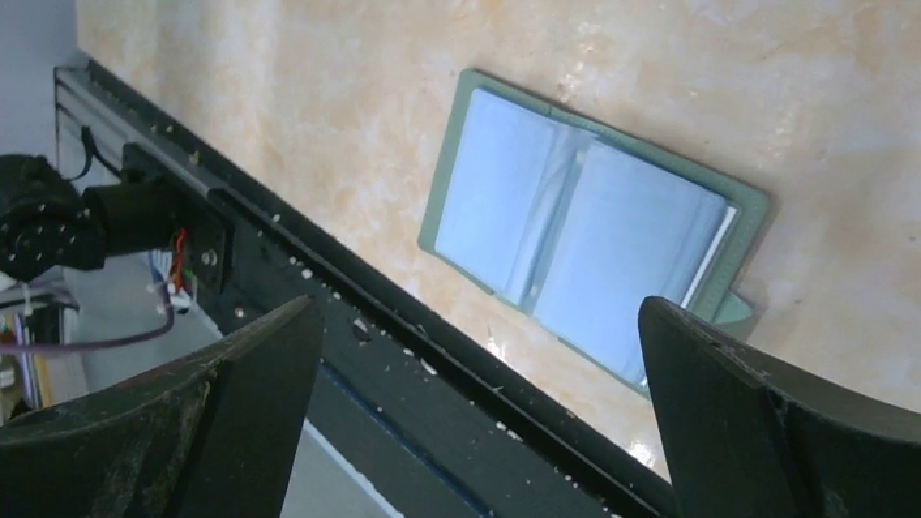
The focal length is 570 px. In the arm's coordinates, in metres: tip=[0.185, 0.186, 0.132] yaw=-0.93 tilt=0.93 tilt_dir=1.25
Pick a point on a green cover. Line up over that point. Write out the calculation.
Green cover: pixel (719, 307)
Where the gripper would land: (644, 243)
Gap right in the image ≈ 0.032 m
Gap up in the image ≈ -0.023 m
Image right, in the arm's axes = (cos(yaw), sin(yaw)) = (cos(-0.93), sin(-0.93)) = (0.598, -0.802)
Image up, in the arm's axes = (-sin(yaw), cos(yaw)) = (0.802, 0.598)
Move = gap right × image right + gap up × image up = 0.032 × (0.598, -0.802) + (-0.023) × (0.802, 0.598) = (0.001, -0.039) m
Target = tip + move = (0.185, 0.186) + (0.001, -0.039) = (0.186, 0.147) m
Length of the move = √(0.001² + (-0.039)²) = 0.039 m
Already lined up (within 0.02 m)? 0.039 ≥ 0.02, so no
